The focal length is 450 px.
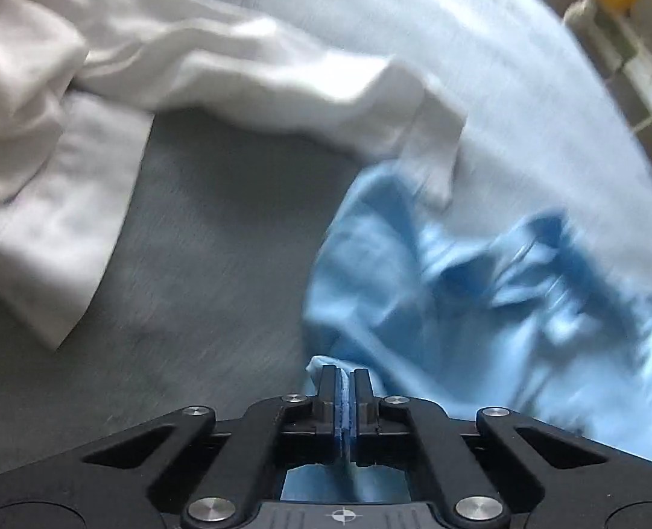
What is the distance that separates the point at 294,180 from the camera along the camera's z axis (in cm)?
24.9

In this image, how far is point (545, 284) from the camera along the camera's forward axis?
1.097ft

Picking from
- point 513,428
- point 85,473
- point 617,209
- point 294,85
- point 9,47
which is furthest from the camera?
point 617,209

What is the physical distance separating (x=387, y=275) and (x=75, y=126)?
6.56 inches

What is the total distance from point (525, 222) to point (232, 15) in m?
0.277

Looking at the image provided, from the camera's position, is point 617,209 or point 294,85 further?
point 617,209

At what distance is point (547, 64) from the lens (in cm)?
68.9

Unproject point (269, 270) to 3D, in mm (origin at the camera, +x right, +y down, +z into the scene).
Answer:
(-27, 3, 216)

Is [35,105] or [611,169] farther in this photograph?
[611,169]

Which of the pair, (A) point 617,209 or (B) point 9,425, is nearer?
(B) point 9,425

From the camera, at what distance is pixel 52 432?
13.8 centimetres

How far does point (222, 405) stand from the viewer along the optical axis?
0.177 m

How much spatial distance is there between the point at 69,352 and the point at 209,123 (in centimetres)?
14.2

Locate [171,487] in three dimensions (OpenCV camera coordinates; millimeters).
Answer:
(-28, 39, 71)

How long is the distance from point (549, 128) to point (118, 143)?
506 millimetres

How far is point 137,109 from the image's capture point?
0.212 metres

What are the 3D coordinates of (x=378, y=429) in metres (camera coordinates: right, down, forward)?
(0.012, 0.039, 0.103)

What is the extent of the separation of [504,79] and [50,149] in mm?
505

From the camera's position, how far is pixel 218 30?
24.3cm

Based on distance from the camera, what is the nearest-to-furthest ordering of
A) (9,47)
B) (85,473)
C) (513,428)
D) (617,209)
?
(85,473) < (513,428) < (9,47) < (617,209)

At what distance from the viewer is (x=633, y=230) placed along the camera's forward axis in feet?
1.814

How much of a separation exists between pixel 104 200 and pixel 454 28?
1.570ft

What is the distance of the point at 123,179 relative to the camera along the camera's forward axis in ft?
0.632
